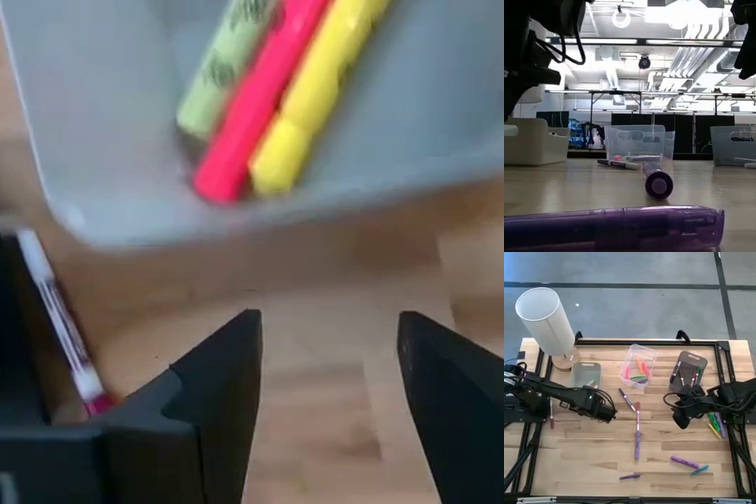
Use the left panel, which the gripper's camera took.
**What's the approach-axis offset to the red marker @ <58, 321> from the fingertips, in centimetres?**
10.8 centimetres

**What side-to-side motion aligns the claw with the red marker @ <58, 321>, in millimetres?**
132 millimetres to the left

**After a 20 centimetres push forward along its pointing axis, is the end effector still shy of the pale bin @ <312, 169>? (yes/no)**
No

